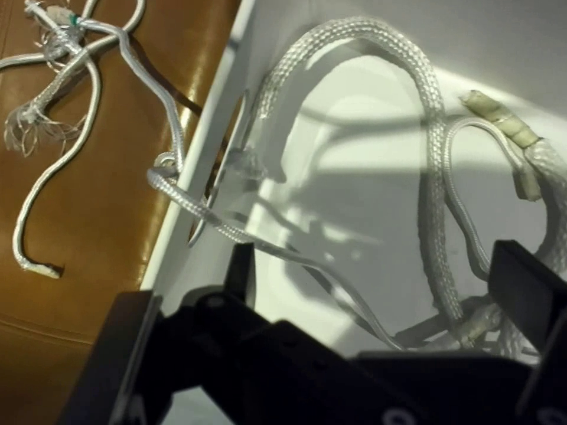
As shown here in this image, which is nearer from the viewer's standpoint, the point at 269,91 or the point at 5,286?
the point at 269,91

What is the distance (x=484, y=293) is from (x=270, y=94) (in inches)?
9.28

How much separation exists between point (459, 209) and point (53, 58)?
1.219 feet

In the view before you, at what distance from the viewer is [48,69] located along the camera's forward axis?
39.1cm

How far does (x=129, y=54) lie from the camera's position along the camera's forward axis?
37.5 cm

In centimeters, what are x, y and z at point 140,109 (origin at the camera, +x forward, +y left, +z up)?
(38.4, 12.5, 9.0)

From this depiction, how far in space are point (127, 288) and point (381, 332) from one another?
226 millimetres

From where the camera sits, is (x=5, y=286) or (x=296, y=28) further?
(x=5, y=286)

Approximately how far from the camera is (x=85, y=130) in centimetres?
38.6

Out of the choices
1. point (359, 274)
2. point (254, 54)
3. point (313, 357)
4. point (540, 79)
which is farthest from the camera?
point (359, 274)

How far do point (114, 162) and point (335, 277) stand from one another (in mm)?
219

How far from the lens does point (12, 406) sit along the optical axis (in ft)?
0.998

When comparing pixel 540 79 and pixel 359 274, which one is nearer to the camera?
pixel 540 79

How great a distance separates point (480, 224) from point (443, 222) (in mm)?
30

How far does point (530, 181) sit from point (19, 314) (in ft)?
1.464

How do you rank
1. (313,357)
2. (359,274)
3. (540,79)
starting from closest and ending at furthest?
(313,357)
(540,79)
(359,274)

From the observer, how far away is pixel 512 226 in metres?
0.348

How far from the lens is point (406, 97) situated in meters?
0.352

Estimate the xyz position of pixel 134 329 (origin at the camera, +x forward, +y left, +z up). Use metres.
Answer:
(0.102, 0.035, -0.027)

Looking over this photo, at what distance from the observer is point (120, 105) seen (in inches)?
15.19

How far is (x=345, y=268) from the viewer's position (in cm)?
36.9

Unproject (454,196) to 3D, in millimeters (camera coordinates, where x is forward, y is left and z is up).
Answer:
(347, -139, 13)

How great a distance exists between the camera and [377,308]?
1.213 feet
